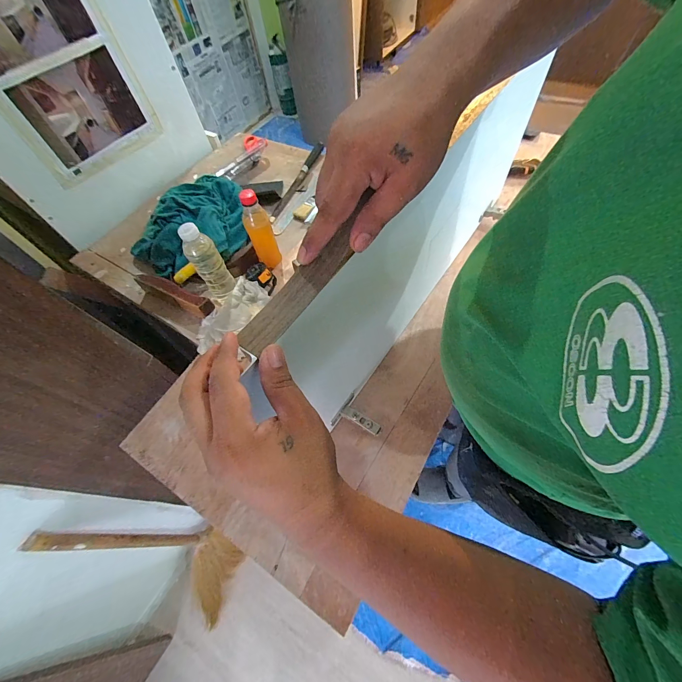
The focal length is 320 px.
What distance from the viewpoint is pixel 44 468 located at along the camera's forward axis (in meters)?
0.529

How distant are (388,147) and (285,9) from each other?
2.222 metres

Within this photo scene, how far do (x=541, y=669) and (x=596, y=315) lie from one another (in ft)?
0.681

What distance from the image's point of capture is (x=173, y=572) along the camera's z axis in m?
1.053

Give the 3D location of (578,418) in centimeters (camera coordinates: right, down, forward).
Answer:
(13.8, 4.5, 18.3)

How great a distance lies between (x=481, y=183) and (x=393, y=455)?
0.596m

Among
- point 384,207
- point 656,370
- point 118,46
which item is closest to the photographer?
point 656,370

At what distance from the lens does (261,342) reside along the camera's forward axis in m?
0.239

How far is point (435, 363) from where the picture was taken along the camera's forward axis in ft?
1.846

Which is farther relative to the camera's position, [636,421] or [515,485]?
[515,485]

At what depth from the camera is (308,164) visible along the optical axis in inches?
34.56

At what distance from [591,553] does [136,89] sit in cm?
130.1

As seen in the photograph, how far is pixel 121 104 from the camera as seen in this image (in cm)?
79.4

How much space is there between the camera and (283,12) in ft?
5.514

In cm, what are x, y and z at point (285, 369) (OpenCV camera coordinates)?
(-4.1, 2.1, 23.4)

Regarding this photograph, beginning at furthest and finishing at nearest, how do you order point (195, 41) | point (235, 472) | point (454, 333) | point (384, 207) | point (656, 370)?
1. point (195, 41)
2. point (454, 333)
3. point (384, 207)
4. point (235, 472)
5. point (656, 370)

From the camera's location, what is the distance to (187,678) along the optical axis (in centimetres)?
93.7

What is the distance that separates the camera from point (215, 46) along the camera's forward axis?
6.779ft

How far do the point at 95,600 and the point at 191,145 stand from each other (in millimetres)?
1384

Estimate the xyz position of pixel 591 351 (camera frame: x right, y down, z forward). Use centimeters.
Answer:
(13.9, 0.6, 17.6)

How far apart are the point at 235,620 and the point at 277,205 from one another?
1267 millimetres

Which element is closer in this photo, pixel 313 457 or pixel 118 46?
pixel 313 457
